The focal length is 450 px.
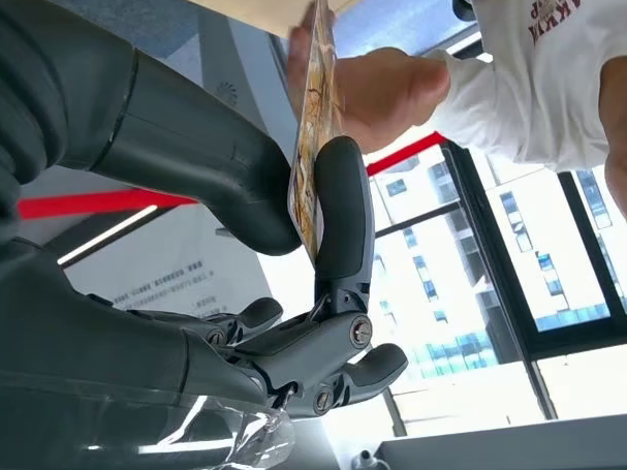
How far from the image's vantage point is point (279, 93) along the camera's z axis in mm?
1440

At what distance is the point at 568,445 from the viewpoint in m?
2.485

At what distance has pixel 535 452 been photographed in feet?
8.428

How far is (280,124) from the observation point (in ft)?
4.564

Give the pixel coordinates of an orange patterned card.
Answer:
(310, 144)
